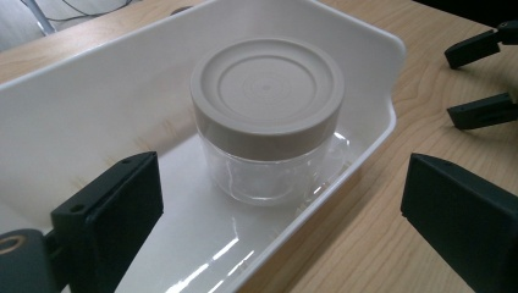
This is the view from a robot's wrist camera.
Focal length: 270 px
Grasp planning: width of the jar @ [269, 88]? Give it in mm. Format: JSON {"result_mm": 69}
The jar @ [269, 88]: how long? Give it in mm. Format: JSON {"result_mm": 106}
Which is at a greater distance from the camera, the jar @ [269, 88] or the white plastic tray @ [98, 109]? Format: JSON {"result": "white plastic tray"}
